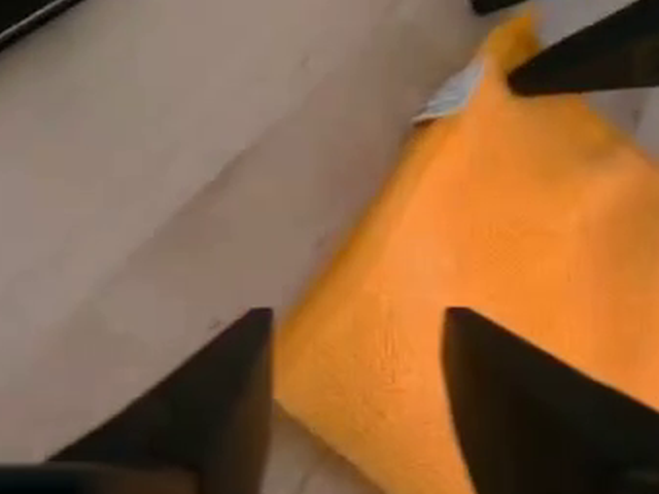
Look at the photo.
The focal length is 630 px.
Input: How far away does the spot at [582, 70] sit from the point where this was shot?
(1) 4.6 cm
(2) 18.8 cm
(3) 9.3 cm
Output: 2
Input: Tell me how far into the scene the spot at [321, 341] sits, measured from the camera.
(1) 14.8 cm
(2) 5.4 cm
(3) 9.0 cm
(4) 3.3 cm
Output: 1
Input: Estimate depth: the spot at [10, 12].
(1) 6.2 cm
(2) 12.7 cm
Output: 2
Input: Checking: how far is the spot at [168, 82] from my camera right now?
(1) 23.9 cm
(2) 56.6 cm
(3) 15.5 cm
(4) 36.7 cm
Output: 3
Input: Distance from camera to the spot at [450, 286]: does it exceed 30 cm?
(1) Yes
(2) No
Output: 2
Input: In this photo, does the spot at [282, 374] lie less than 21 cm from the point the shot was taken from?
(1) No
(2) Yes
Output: 2
